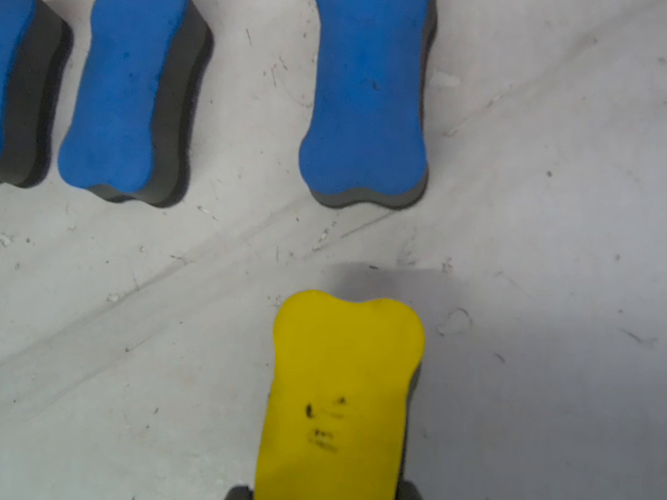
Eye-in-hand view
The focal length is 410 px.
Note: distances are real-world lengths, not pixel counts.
straight-line distance the point at column 474, row 385 to the point at column 76, row 195	15.7 cm
the point at column 236, row 285 depth	13.9 cm
true distance the point at column 236, row 285 to the point at column 485, row 471	9.3 cm
the point at column 140, row 420 observed depth	13.7 cm
range to the point at column 423, row 227	13.0 cm
lens-to-point at column 474, row 385 distance	12.0 cm
closest to lens, the point at column 469, row 285 or the point at column 76, row 195	The point at column 469, row 285
